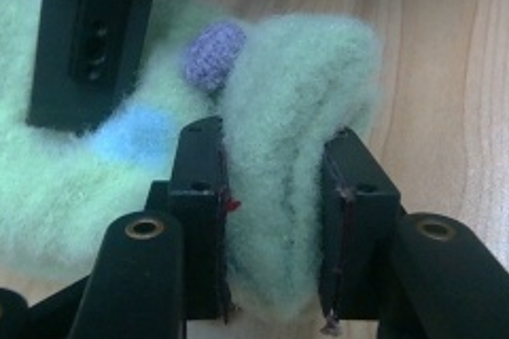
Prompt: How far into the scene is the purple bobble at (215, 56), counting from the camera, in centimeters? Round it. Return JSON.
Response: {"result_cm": 10}

